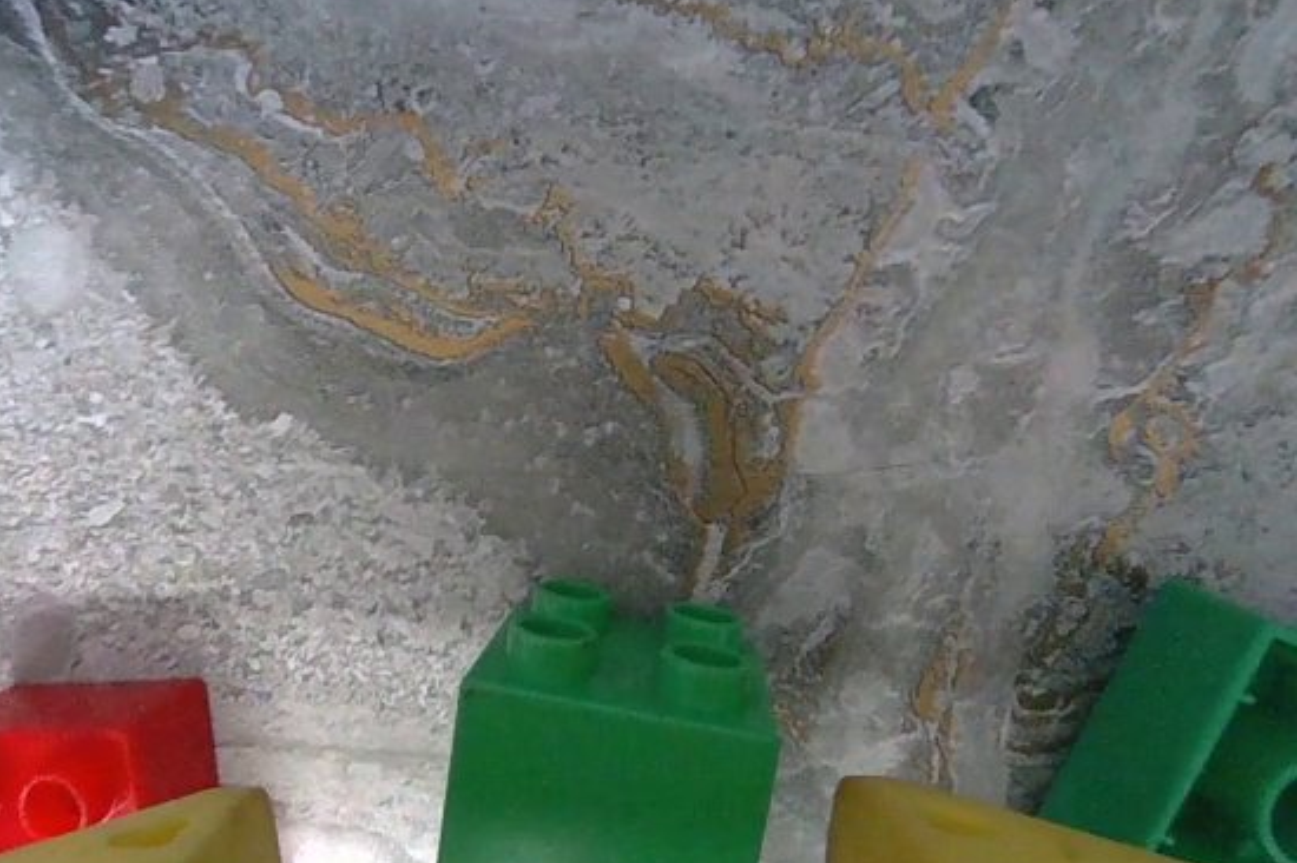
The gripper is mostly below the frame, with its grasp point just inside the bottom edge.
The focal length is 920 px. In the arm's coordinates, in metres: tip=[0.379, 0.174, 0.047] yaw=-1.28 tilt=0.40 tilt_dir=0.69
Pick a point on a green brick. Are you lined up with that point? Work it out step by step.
Green brick: at (604, 833)
Where the gripper would land: (556, 828)
Gap right in the picture ≈ 0.006 m
Gap up in the picture ≈ 0.001 m
Picture right, in the arm's axes = (cos(yaw), sin(yaw)) = (cos(-1.28), sin(-1.28)) = (0.287, -0.958)
Picture up, in the arm's axes = (-sin(yaw), cos(yaw)) = (0.958, 0.287)
Move = gap right * picture right + gap up * picture up = 0.006 * (0.287, -0.958) + 0.001 * (0.958, 0.287) = (0.003, -0.005) m
Goal = tip + move = (0.379, 0.174) + (0.003, -0.005) = (0.382, 0.169) m
Distance to move = sqrt(0.003^2 + (-0.005)^2) = 0.006 m
Lined up (within 0.02 m)? 0.006 < 0.02, so yes
